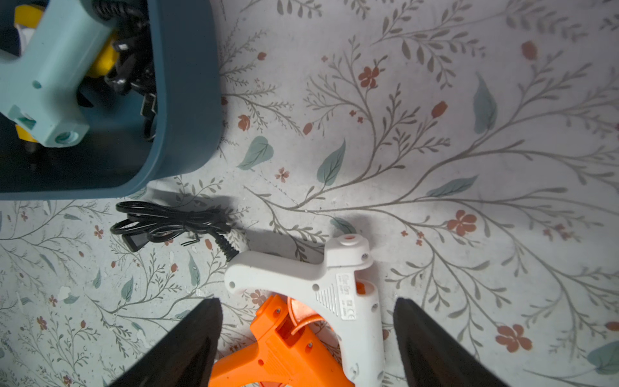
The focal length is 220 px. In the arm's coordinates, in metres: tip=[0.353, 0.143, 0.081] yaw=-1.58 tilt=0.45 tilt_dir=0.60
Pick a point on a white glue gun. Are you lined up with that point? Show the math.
White glue gun: pixel (342, 297)
Where the gripper would land: (328, 264)
Offset right in the image ≈ 0.010 m
Offset up in the image ≈ -0.021 m
Image right, in the arm's axes = (cos(yaw), sin(yaw)) = (cos(-1.58), sin(-1.58)) = (-0.009, -1.000)
Image up, in the arm's axes = (-sin(yaw), cos(yaw)) = (1.000, -0.009)
Move = offset right × image right + offset up × image up = 0.010 × (-0.009, -1.000) + (-0.021) × (1.000, -0.009) = (-0.021, -0.010) m
Target = tip + move = (0.353, 0.143) + (-0.021, -0.010) = (0.332, 0.133) m
Length of the move = √((-0.021)² + (-0.010)²) = 0.023 m
Lined up (within 0.02 m)? 0.023 ≥ 0.02, so no
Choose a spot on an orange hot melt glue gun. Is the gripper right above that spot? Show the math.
Orange hot melt glue gun: pixel (289, 358)
Where the gripper would land: (328, 264)
Offset right in the image ≈ -0.029 m
Offset up in the image ≈ -0.071 m
Image right, in the arm's axes = (cos(yaw), sin(yaw)) = (cos(-1.58), sin(-1.58)) = (-0.009, -1.000)
Image up, in the arm's axes = (-sin(yaw), cos(yaw)) = (1.000, -0.009)
Move = offset right × image right + offset up × image up = -0.029 × (-0.009, -1.000) + (-0.071) × (1.000, -0.009) = (-0.071, 0.030) m
Target = tip + move = (0.353, 0.143) + (-0.071, 0.030) = (0.282, 0.173) m
Length of the move = √((-0.071)² + 0.030²) = 0.077 m
Lined up (within 0.02 m)? 0.077 ≥ 0.02, so no
